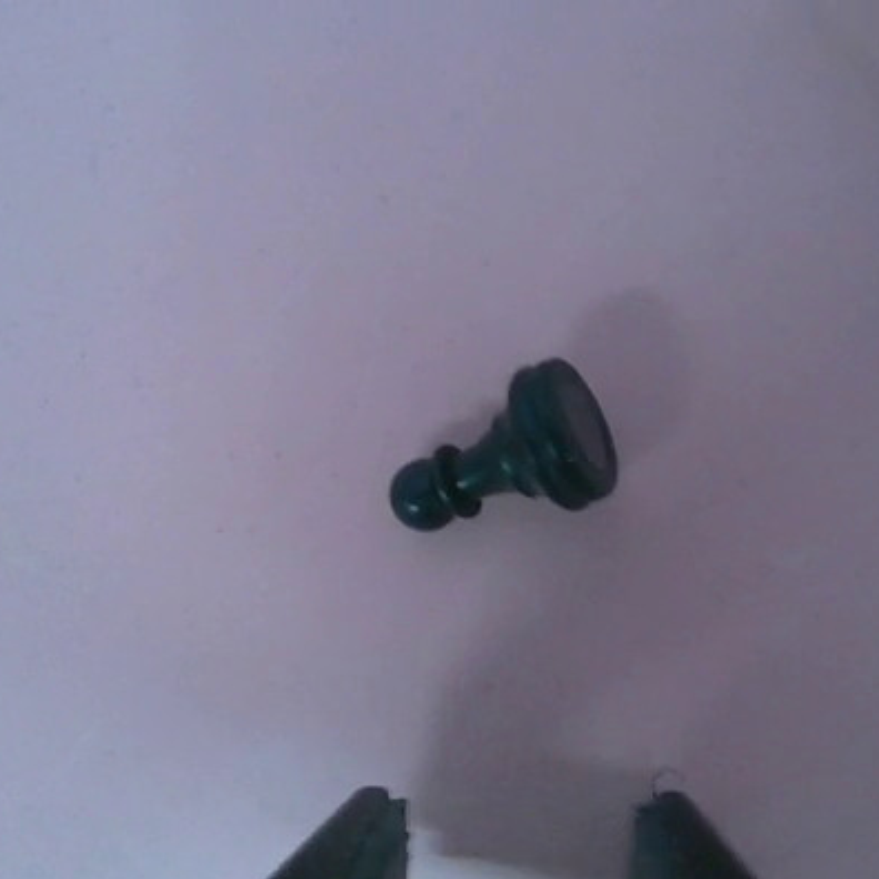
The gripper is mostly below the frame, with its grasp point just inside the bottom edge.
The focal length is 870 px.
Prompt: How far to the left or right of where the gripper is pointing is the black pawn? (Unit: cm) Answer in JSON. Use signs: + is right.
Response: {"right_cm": 0.2}

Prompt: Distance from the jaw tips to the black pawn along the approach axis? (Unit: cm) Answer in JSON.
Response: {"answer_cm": 1.0}

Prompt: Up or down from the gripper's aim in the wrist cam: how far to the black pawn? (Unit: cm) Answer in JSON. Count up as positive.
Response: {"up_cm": 4.2}

